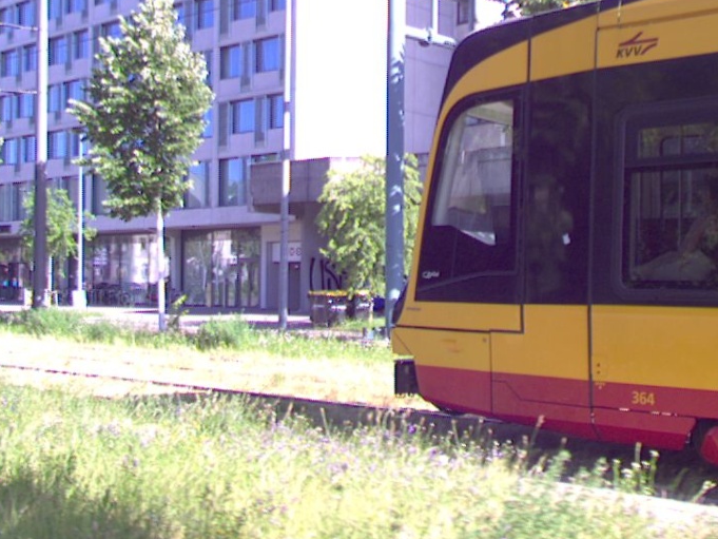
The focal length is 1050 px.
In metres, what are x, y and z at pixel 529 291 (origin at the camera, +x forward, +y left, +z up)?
(7.46, -1.22, -0.15)

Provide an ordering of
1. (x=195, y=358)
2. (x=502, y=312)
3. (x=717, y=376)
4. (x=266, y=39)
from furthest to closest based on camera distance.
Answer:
1. (x=266, y=39)
2. (x=195, y=358)
3. (x=502, y=312)
4. (x=717, y=376)

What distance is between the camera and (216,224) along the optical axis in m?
53.5

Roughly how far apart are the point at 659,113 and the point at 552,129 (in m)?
0.81

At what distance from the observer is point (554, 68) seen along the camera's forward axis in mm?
7427

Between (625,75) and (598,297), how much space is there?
1.49 meters

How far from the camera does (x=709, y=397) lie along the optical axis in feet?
21.7

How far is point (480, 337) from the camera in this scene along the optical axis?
7.75 meters

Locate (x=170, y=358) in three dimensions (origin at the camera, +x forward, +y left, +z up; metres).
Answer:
(17.99, 3.18, -1.45)

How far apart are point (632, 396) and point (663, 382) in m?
0.25

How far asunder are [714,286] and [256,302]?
1910 inches

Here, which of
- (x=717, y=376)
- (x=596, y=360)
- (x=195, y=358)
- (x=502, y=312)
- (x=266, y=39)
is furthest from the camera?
(x=266, y=39)

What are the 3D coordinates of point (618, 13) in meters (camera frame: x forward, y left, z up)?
(7.09, -1.77, 1.70)

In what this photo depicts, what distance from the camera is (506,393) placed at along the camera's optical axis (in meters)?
7.60

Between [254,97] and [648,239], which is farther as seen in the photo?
[254,97]

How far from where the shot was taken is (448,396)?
796 centimetres

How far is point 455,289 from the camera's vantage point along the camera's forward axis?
8.00 meters

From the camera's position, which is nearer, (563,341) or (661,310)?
(661,310)

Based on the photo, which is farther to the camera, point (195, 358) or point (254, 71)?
point (254, 71)

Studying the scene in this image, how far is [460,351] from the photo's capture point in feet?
26.0

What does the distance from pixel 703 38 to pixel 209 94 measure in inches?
706

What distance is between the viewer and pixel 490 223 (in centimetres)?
773

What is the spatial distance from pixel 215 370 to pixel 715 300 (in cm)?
919
